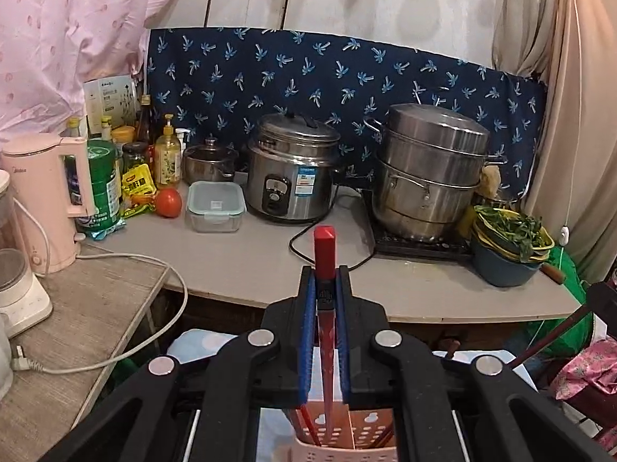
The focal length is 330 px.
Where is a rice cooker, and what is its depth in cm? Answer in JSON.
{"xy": [293, 175], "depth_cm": 81.1}
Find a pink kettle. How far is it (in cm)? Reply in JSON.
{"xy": [55, 201], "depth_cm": 44.3}
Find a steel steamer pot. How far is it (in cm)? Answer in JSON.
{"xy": [430, 170], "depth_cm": 72.8}
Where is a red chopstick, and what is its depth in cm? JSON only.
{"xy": [325, 241], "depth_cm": 10.7}
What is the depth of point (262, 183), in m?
0.828
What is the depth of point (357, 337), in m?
0.082
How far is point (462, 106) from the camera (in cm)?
103.8
